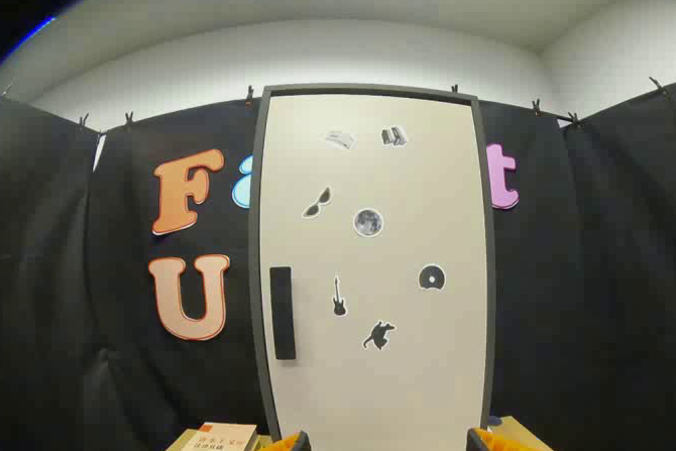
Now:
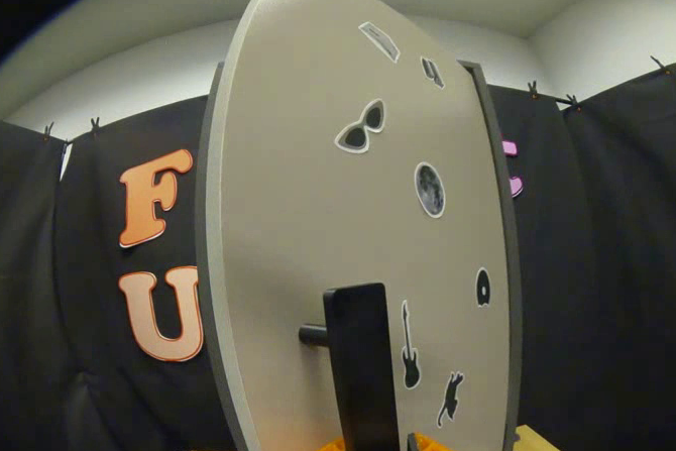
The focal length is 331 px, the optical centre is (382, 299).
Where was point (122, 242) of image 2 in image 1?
[155, 230]
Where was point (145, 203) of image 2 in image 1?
[178, 196]
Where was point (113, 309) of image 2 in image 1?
[140, 290]
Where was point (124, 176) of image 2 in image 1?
[158, 169]
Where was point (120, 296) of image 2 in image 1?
[149, 278]
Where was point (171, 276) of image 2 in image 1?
[199, 263]
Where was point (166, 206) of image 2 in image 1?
[198, 200]
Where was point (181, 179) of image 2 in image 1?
[212, 176]
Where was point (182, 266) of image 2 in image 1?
[211, 254]
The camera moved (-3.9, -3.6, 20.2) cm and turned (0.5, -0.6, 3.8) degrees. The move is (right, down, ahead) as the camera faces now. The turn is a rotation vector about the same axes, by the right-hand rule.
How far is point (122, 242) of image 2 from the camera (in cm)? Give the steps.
Match in image 1: (155, 230)
Lens distortion: too large to triangulate
Depth by eye ≈ 70.7 cm
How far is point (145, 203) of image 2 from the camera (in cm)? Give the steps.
Match in image 1: (178, 196)
Lens distortion: too large to triangulate
Depth by eye ≈ 70.9 cm
